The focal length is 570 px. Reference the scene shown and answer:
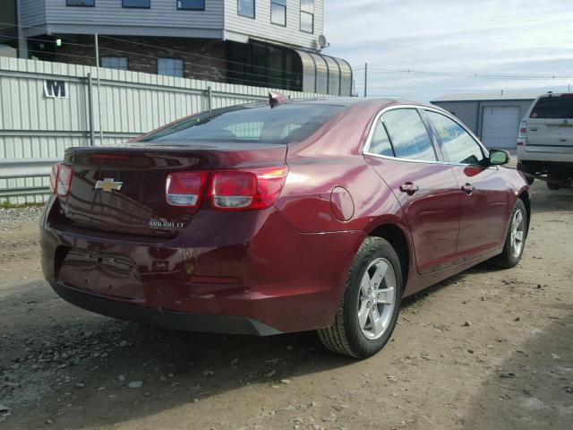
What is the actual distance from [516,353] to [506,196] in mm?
2000

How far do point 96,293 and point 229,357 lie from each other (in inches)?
36.1

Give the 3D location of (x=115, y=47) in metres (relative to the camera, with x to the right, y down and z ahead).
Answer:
(-6.32, -6.22, 21.16)

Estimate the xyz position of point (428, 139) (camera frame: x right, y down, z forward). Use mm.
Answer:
(1078, -575, 4336)

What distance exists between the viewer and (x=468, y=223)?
4500 mm

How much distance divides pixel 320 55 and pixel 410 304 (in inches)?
836

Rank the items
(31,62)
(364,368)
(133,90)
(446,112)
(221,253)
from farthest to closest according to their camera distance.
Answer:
(133,90), (31,62), (446,112), (364,368), (221,253)

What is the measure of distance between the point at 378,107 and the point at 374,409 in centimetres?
201

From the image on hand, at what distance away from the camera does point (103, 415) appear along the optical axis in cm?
283

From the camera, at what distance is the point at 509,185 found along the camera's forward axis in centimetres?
535

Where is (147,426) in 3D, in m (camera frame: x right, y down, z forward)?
(-0.66, 1.01, 2.72)

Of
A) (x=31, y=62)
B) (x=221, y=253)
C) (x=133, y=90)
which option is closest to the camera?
(x=221, y=253)

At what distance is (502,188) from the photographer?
5152 millimetres

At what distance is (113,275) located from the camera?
2.98 metres

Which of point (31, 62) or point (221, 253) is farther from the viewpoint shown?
point (31, 62)

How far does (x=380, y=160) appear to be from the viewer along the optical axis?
3.65m

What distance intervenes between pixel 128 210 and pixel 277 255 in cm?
82

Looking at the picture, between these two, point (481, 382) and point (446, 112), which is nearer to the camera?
point (481, 382)

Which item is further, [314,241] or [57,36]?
[57,36]

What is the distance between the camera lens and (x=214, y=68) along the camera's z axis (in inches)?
865

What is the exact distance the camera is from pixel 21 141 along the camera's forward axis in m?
10.1

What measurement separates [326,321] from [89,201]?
1454mm

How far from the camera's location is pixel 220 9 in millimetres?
20781
